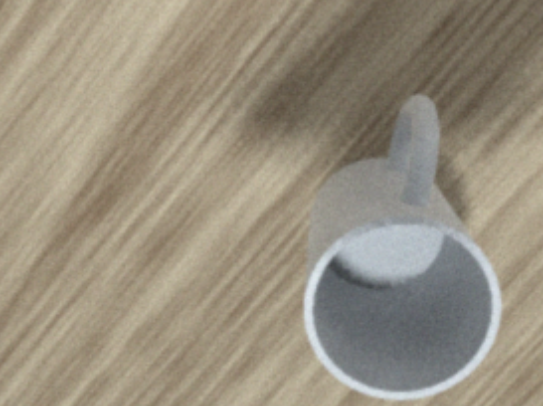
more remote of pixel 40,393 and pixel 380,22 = pixel 40,393
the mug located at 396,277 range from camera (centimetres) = 34.3
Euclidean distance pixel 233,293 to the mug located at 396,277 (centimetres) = 8.3
